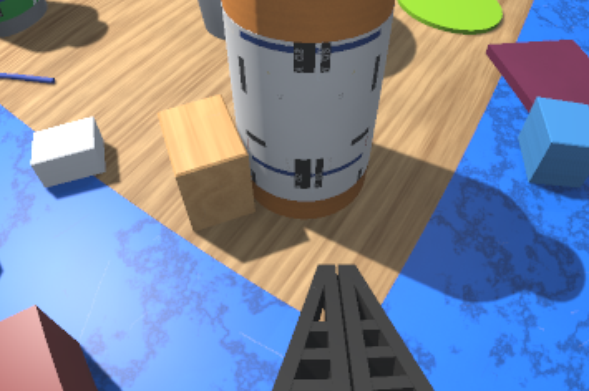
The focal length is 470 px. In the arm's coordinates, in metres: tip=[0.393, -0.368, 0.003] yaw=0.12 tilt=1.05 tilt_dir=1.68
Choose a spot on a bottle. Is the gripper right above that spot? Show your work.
Bottle: pixel (307, 12)
Going straight down, the gripper lands at: (323, 347)
Gap right in the picture ~ -0.007 m
Gap up in the picture ~ 0.063 m
Picture right, in the arm's axes = (cos(yaw), sin(yaw)) = (cos(0.12), sin(0.12)) = (0.993, 0.120)
Picture up, in the arm's axes = (-sin(yaw), cos(yaw)) = (-0.120, 0.993)
Move = gap right * picture right + gap up * picture up = -0.007 * (0.993, 0.120) + 0.063 * (-0.120, 0.993) = (-0.015, 0.062) m
Goal = tip + move = (0.393, -0.368) + (-0.015, 0.062) = (0.378, -0.306) m
Distance to move = sqrt((-0.015)**2 + 0.062**2) = 0.064 m
Lined up (within 0.02 m)? 0.064 >= 0.02, so no
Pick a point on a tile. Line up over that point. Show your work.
Tile: pixel (559, 78)
Going straight down, the gripper lands at: (323, 347)
Gap right in the picture ~ 0.168 m
Gap up in the picture ~ 0.165 m
Picture right, in the arm's axes = (cos(yaw), sin(yaw)) = (cos(0.12), sin(0.12)) = (0.993, 0.120)
Picture up, in the arm's axes = (-sin(yaw), cos(yaw)) = (-0.120, 0.993)
Move = gap right * picture right + gap up * picture up = 0.168 * (0.993, 0.120) + 0.165 * (-0.120, 0.993) = (0.147, 0.184) m
Goal = tip + move = (0.393, -0.368) + (0.147, 0.184) = (0.540, -0.184) m
Distance to move = sqrt(0.147**2 + 0.184**2) = 0.236 m
Lined up before the move (within 0.02 m)? 0.236 >= 0.02, so no
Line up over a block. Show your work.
Block: pixel (208, 161)
Going straight down, the gripper lands at: (323, 347)
Gap right in the picture ~ -0.047 m
Gap up in the picture ~ 0.063 m
Picture right, in the arm's axes = (cos(yaw), sin(yaw)) = (cos(0.12), sin(0.12)) = (0.993, 0.120)
Picture up, in the arm's axes = (-sin(yaw), cos(yaw)) = (-0.120, 0.993)
Move = gap right * picture right + gap up * picture up = -0.047 * (0.993, 0.120) + 0.063 * (-0.120, 0.993) = (-0.054, 0.057) m
Goal = tip + move = (0.393, -0.368) + (-0.054, 0.057) = (0.339, -0.311) m
Distance to move = sqrt((-0.054)**2 + 0.057**2) = 0.079 m
Lined up before the move (within 0.02 m)? 0.079 >= 0.02, so no
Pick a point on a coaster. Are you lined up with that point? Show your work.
Coaster: pixel (448, 4)
Going straight down, the gripper lands at: (323, 347)
Gap right in the picture ~ 0.110 m
Gap up in the picture ~ 0.258 m
Picture right, in the arm's axes = (cos(yaw), sin(yaw)) = (cos(0.12), sin(0.12)) = (0.993, 0.120)
Picture up, in the arm's axes = (-sin(yaw), cos(yaw)) = (-0.120, 0.993)
Move = gap right * picture right + gap up * picture up = 0.110 * (0.993, 0.120) + 0.258 * (-0.120, 0.993) = (0.078, 0.269) m
Goal = tip + move = (0.393, -0.368) + (0.078, 0.269) = (0.471, -0.099) m
Distance to move = sqrt(0.078**2 + 0.269**2) = 0.280 m
Lined up (within 0.02 m)? 0.280 >= 0.02, so no
